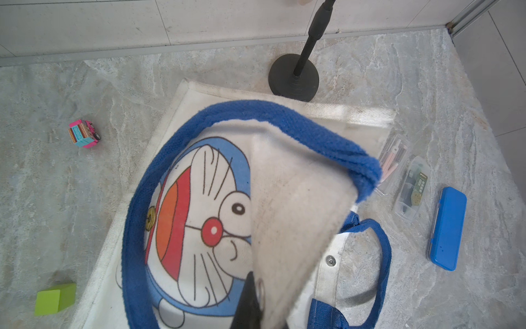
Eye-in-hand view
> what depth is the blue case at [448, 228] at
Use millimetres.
370 millimetres
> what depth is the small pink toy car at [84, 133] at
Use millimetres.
305 millimetres
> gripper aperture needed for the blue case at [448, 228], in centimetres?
5.8 centimetres
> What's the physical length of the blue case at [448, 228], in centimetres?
15.7 centimetres
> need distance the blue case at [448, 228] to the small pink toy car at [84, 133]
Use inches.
27.4 inches
